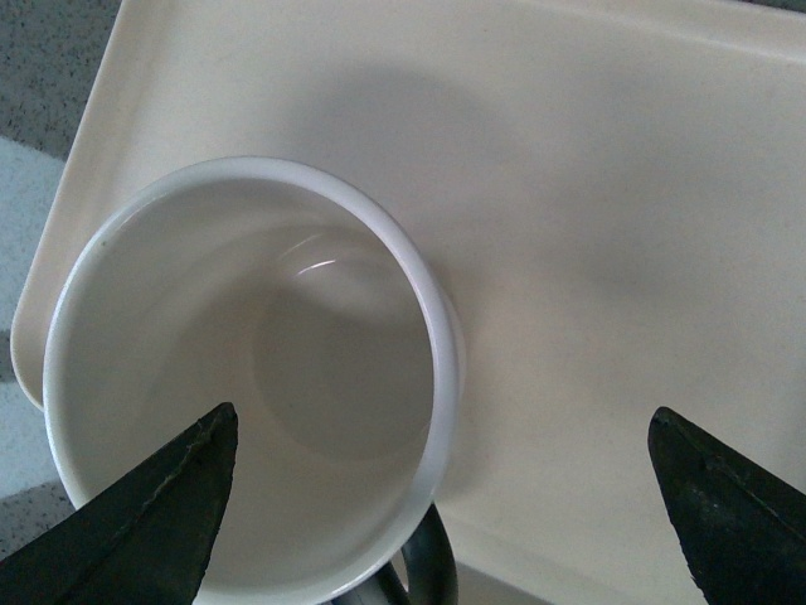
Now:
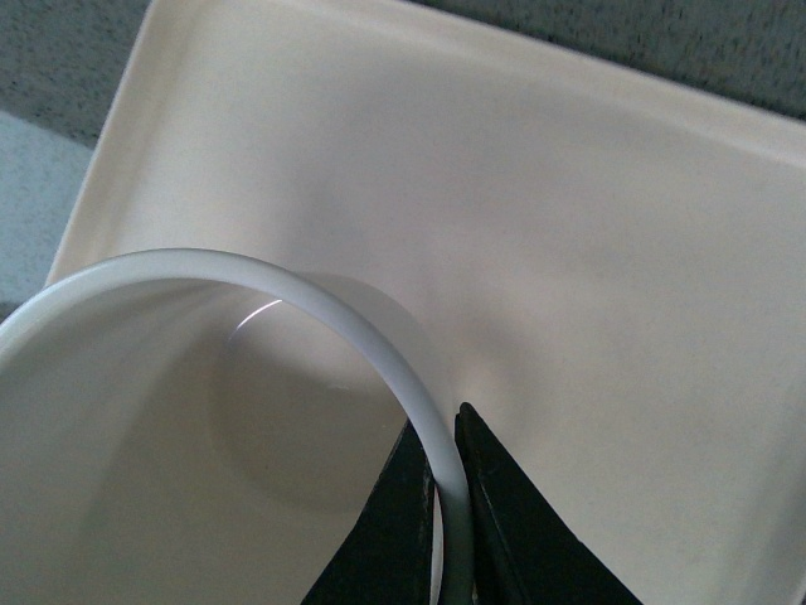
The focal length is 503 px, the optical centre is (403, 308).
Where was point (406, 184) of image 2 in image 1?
[398, 121]
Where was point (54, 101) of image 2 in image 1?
[46, 73]
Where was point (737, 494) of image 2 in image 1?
[773, 418]
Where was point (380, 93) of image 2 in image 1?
[368, 33]
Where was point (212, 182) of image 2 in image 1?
[202, 136]
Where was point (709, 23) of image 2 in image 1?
out of view
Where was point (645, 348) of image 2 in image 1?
[660, 268]
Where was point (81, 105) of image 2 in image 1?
[71, 74]
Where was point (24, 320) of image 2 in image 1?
moved
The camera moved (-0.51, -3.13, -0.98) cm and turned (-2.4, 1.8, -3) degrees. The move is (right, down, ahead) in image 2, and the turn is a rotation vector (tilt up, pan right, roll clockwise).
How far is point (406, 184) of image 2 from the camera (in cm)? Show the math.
In image 1: (398, 121)
Lens distortion: small
Corrected for the turn = (398, 121) rotated by (2.4, -1.8, 3) degrees = (393, 96)
Shift in y = 96 - 184 = -88 px
Pixels from centre = 96 - 308 = -212 px
Depth = (focal length * move down - pixels from centre * move ahead) / shift = (503 * (-3.13) - (-212) * (-0.98)) / (-88) = (-1574.39 - 207.76) / (-88) = -1782.15 / (-88) = 20.3 cm
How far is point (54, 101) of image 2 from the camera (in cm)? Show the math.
In image 1: (46, 73)
Lens distortion: small
Corrected for the turn = (46, 73) rotated by (2.4, -1.8, 3) degrees = (28, 21)
Shift in y = 21 - 101 = -80 px
Pixels from centre = 21 - 308 = -287 px
Depth = (focal length * move down - pixels from centre * move ahead) / shift = (503 * (-3.13) - (-287) * (-0.98)) / (-80) = (-1574.39 - 281.26) / (-80) = -1855.65 / (-80) = 23.2 cm
